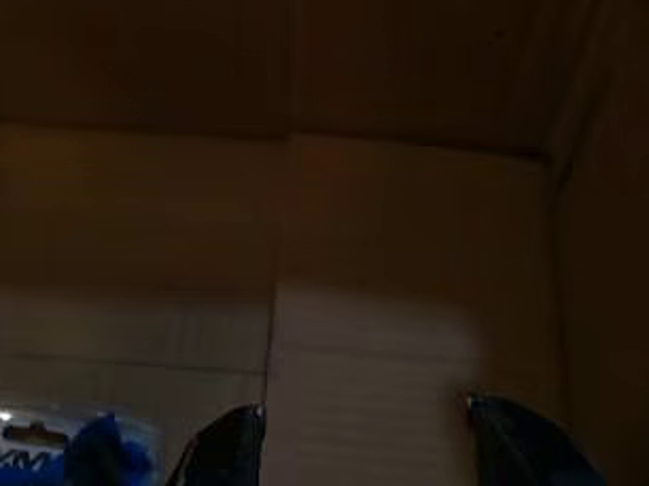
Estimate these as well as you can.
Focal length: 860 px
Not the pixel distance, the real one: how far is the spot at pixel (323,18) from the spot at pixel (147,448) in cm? The Euclidean distance from the spot at pixel (323,18) to the spot at pixel (147,448) measures 19.6 centimetres.
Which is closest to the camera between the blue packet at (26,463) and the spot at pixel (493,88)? Comparing the blue packet at (26,463) with the spot at pixel (493,88), the nearer to the camera is the blue packet at (26,463).
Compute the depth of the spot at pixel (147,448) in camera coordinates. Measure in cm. Relative to the camera, the spot at pixel (147,448) sits at a depth of 33.7 centimetres.
